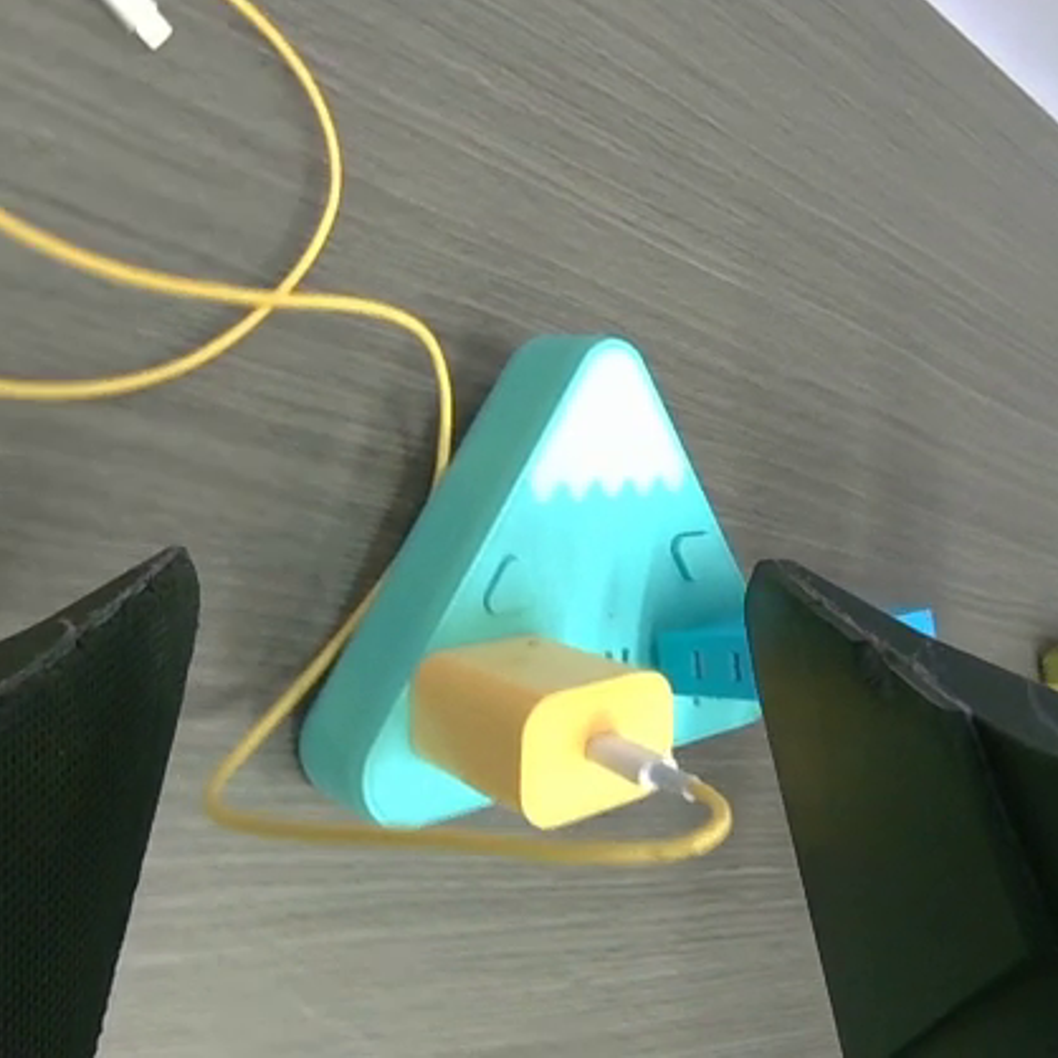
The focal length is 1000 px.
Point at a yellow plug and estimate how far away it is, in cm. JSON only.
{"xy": [560, 730], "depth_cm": 19.7}
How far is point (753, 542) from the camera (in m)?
0.358
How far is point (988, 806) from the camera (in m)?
0.080
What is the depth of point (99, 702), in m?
0.111
